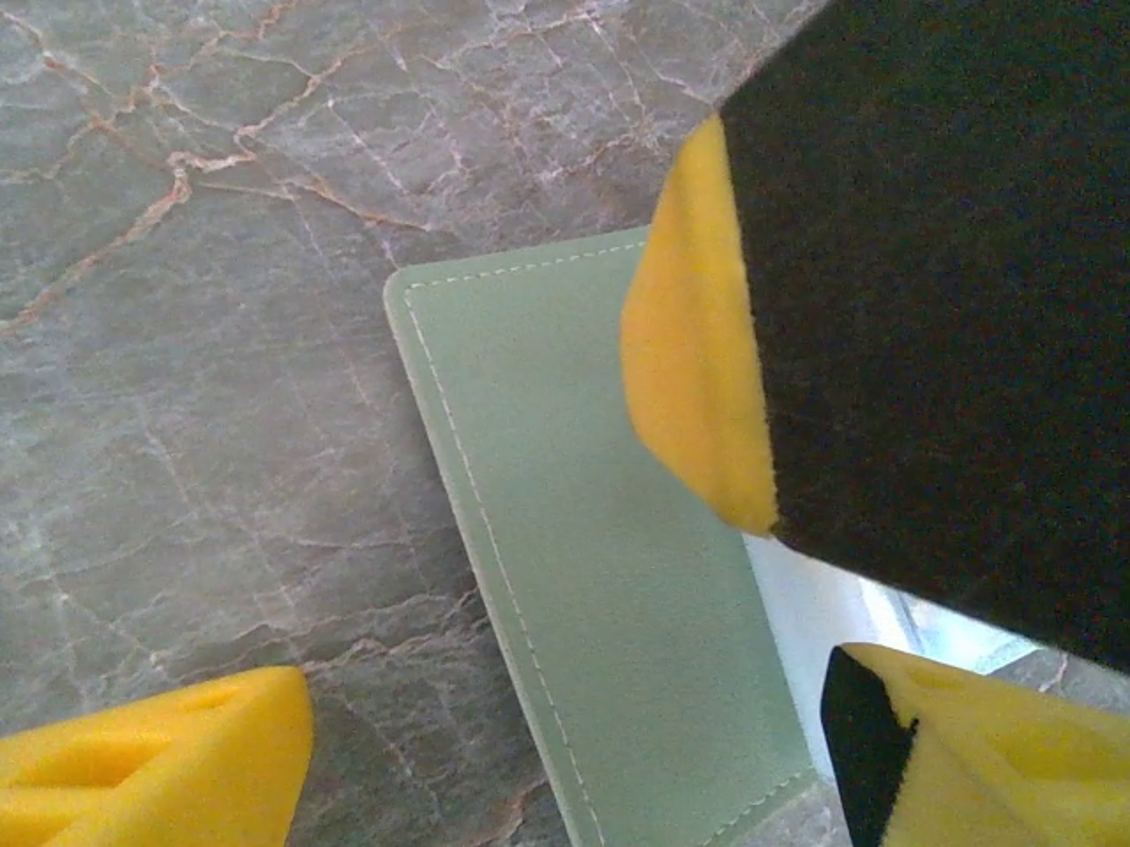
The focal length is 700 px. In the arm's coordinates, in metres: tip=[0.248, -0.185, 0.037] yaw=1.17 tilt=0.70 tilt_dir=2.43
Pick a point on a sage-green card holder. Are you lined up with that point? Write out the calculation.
Sage-green card holder: at (622, 599)
Spot straight below the gripper: (532, 661)
Offset right in the picture ≈ 0.016 m
Offset up in the picture ≈ 0.010 m
Picture right, in the arm's axes = (cos(yaw), sin(yaw)) = (cos(1.17), sin(1.17)) = (0.390, 0.921)
Picture up, in the arm's axes = (-sin(yaw), cos(yaw)) = (-0.921, 0.390)
Move = offset right * picture right + offset up * picture up = 0.016 * (0.390, 0.921) + 0.010 * (-0.921, 0.390) = (-0.003, 0.019) m
Target = tip + move = (0.248, -0.185) + (-0.003, 0.019) = (0.245, -0.166) m
Length of the move = sqrt((-0.003)^2 + 0.019^2) = 0.019 m
Lined up (within 0.02 m)? 0.019 < 0.02, so yes
